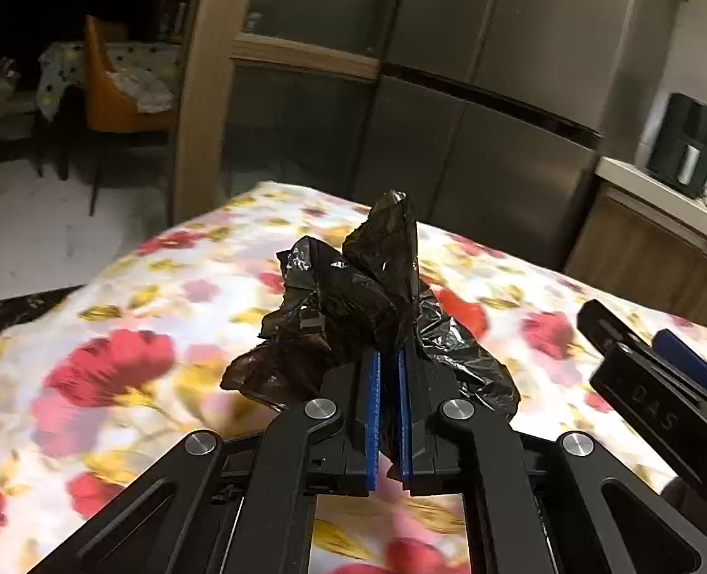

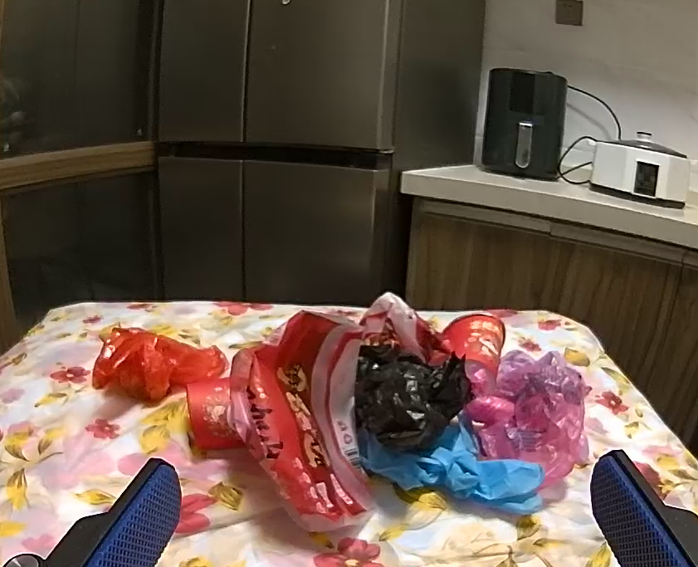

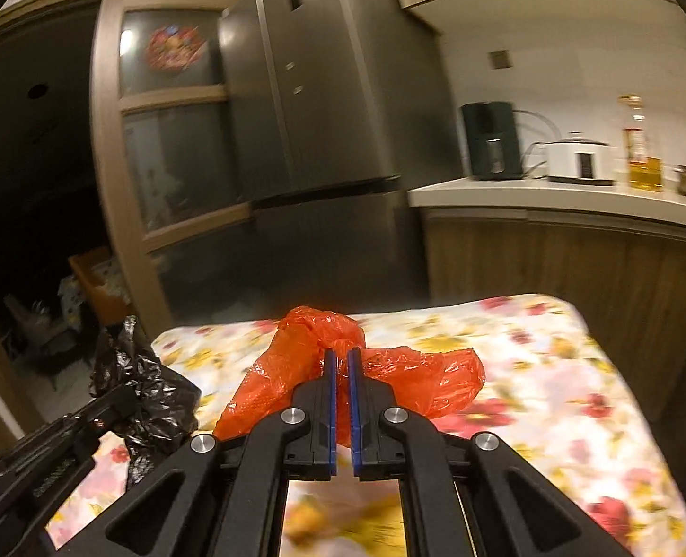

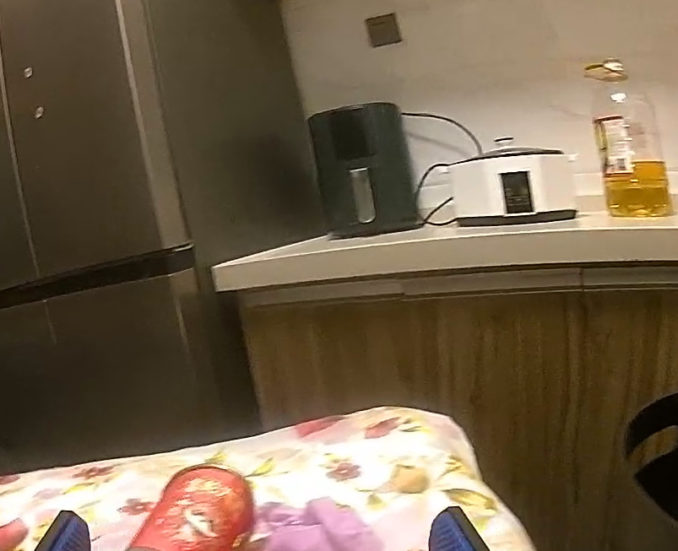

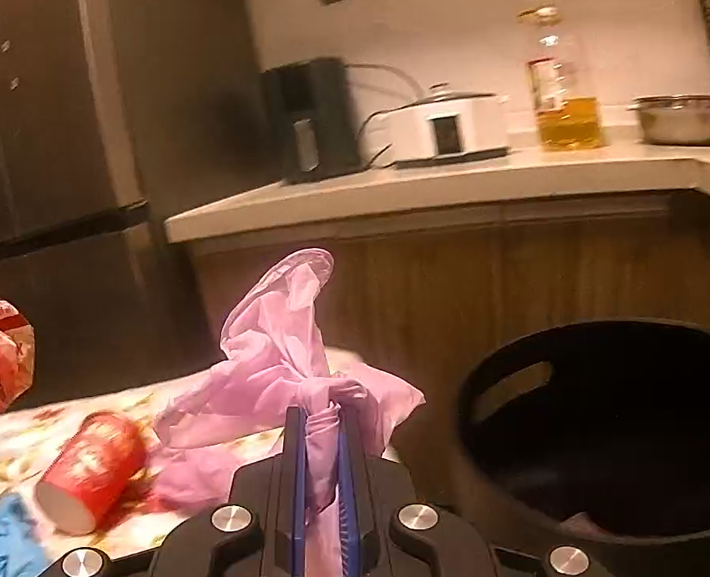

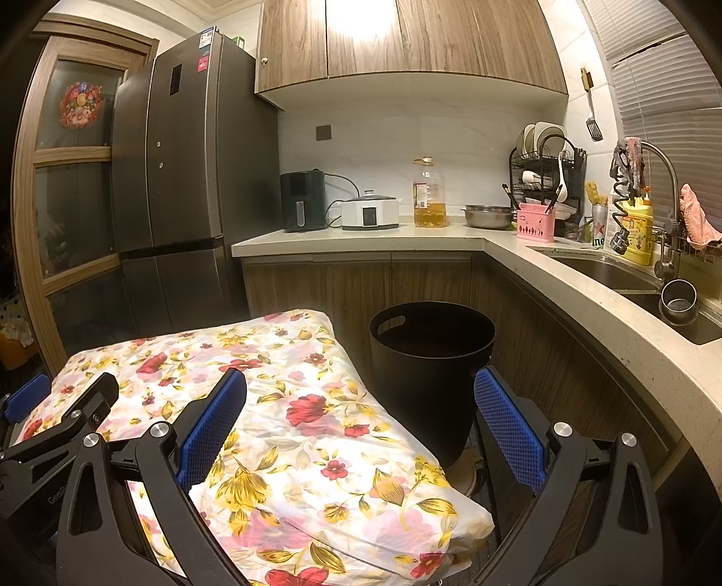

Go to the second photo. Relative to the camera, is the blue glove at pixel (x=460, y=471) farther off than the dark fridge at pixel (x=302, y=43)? no
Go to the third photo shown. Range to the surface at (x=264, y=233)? Along the camera's viewing axis, the surface at (x=264, y=233) is 124.0 centimeters out.
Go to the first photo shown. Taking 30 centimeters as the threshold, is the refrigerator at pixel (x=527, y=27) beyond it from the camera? yes
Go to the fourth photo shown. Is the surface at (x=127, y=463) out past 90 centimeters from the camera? no
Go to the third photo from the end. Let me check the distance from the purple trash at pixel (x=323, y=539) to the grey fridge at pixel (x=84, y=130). The segment joining the purple trash at pixel (x=323, y=539) and the grey fridge at pixel (x=84, y=130) has a length of 87.2 centimeters.
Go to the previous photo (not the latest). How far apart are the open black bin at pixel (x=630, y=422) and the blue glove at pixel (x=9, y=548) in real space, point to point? A string stretched from the open black bin at pixel (x=630, y=422) to the blue glove at pixel (x=9, y=548) would measure 48.0 centimeters.
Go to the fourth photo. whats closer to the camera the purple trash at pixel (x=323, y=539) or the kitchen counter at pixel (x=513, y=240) The purple trash at pixel (x=323, y=539) and the kitchen counter at pixel (x=513, y=240) differ in depth, and the closer of them is the purple trash.
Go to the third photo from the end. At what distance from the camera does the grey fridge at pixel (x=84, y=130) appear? The grey fridge at pixel (x=84, y=130) sits 87.6 centimeters from the camera.
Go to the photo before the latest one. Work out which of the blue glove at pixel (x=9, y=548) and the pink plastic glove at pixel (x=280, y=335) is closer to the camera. Of the blue glove at pixel (x=9, y=548) and the pink plastic glove at pixel (x=280, y=335), the lower depth value goes to the pink plastic glove.
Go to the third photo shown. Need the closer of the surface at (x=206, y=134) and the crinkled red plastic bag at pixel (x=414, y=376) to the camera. Comparing the surface at (x=206, y=134) with the crinkled red plastic bag at pixel (x=414, y=376), the nearer to the camera is the crinkled red plastic bag at pixel (x=414, y=376).
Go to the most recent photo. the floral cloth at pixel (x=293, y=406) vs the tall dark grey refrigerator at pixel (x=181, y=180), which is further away Between the floral cloth at pixel (x=293, y=406) and the tall dark grey refrigerator at pixel (x=181, y=180), the greater distance from the camera belongs to the tall dark grey refrigerator.
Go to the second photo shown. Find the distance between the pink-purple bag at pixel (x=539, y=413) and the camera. The pink-purple bag at pixel (x=539, y=413) appears at a camera distance of 37.3 centimeters.
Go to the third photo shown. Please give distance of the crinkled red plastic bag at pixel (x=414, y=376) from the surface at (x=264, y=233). The direct distance between the crinkled red plastic bag at pixel (x=414, y=376) and the surface at (x=264, y=233) works out to 119.7 centimeters.
